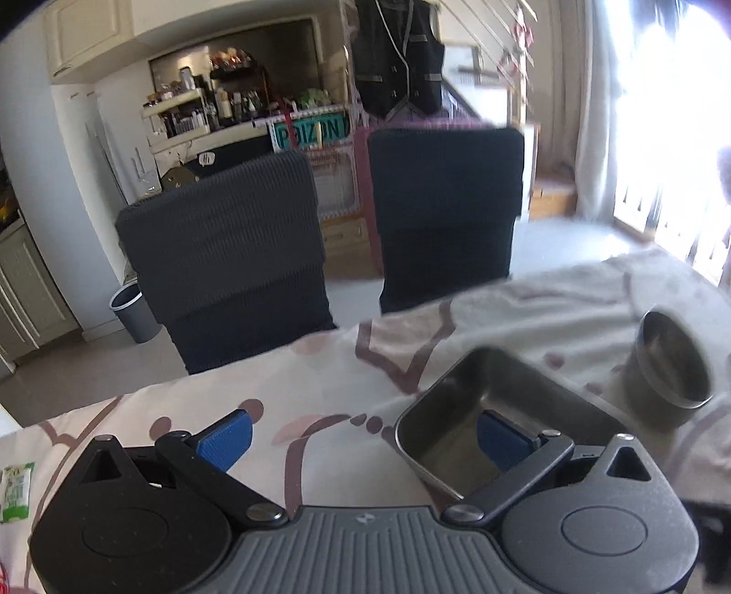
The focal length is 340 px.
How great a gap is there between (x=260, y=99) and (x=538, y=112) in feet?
6.973

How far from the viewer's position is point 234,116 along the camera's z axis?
53.45 inches

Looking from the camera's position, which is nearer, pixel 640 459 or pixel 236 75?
pixel 640 459

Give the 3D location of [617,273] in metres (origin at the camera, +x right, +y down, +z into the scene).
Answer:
(0.333, -0.081, 0.355)

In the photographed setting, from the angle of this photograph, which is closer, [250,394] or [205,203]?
[250,394]

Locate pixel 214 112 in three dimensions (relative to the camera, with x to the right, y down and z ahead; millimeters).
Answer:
(-756, -1130, 1341)

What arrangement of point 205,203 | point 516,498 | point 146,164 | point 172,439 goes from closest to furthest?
1. point 516,498
2. point 172,439
3. point 205,203
4. point 146,164

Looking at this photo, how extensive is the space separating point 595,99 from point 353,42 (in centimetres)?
181.8

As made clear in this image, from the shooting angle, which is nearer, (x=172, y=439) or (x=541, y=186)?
(x=172, y=439)

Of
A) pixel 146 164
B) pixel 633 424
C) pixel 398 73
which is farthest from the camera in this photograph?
pixel 146 164

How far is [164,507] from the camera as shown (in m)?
0.055

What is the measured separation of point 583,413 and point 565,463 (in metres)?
0.141

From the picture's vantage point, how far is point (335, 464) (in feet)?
0.745

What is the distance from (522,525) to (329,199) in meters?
1.834

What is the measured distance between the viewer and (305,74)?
1597 millimetres

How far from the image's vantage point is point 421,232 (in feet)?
2.643

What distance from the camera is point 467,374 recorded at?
23.1 centimetres

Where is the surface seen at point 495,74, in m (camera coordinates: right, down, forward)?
(0.748, -1.488, 1.424)

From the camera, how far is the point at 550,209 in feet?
6.986

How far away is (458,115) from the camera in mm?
1548

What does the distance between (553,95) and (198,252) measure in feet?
9.596

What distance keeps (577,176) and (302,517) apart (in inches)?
112.76

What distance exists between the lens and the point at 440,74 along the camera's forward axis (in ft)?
4.323
